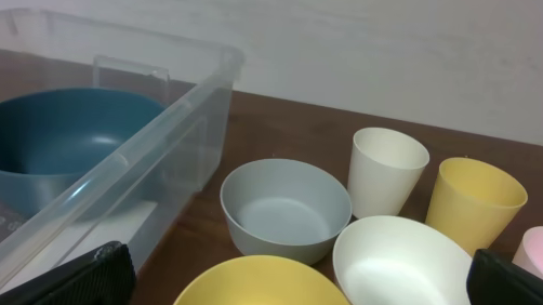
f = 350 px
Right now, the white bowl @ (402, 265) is 255 millimeters from the gripper tips.
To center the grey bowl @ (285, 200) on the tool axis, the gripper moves 13 millimeters left and 140 millimeters down.
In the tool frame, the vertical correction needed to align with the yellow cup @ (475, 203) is 93 millimeters down.
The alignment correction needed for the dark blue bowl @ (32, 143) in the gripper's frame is 265 millimeters left and 71 millimeters down.
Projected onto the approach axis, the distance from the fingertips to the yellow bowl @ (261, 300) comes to 119 millimeters.
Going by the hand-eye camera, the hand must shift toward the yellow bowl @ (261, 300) down.
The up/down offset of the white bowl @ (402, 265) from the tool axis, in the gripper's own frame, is 160 millimeters down.
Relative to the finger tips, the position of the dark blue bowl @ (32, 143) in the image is higher.
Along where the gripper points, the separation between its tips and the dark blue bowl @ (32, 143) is 245 millimeters.
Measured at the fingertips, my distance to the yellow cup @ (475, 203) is 248 millimeters.
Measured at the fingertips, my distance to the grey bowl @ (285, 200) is 287 millimeters.
